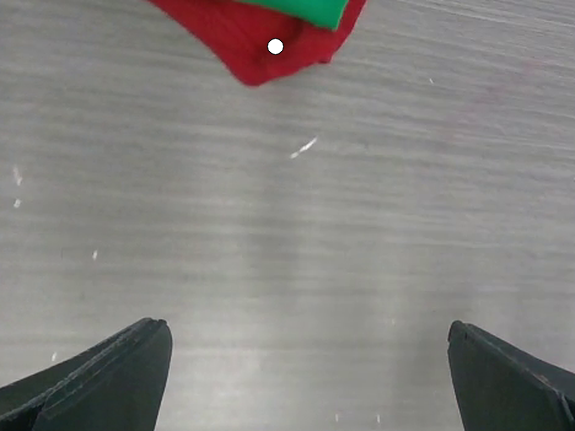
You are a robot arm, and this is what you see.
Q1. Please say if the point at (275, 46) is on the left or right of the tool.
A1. Left

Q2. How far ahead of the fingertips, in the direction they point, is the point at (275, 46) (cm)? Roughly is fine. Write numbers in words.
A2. Twenty-four centimetres

